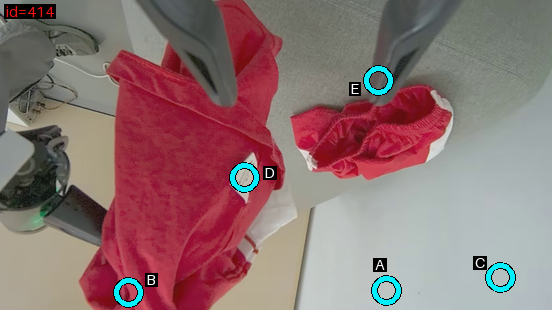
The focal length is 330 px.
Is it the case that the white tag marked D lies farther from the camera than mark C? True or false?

False

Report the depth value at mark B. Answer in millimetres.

214 millimeters

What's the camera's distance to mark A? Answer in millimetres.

930 millimeters

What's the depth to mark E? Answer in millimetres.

90 millimeters

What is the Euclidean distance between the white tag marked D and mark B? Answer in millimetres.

98 millimeters

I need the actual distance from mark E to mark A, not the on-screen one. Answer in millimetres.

971 millimeters

